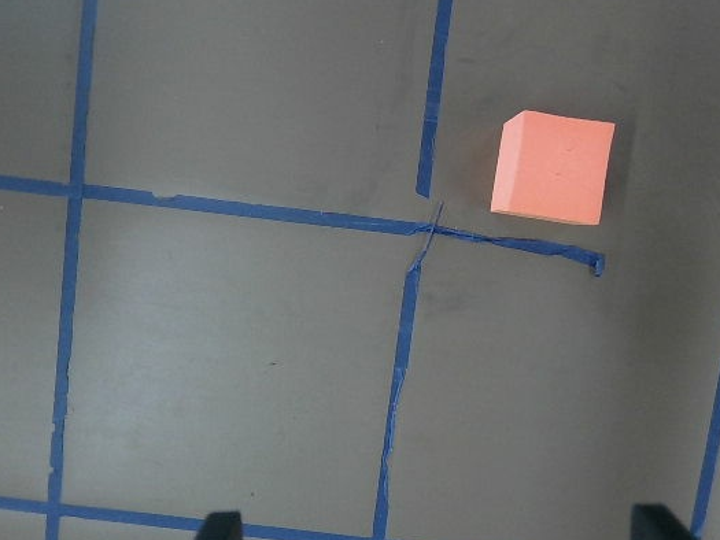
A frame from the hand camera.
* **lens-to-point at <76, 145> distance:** 46 cm.
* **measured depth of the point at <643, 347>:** 46 cm.
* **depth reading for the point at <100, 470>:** 48 cm.
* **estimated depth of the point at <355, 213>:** 46 cm.
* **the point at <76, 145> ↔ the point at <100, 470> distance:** 24 cm.
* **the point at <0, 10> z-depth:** 45 cm.
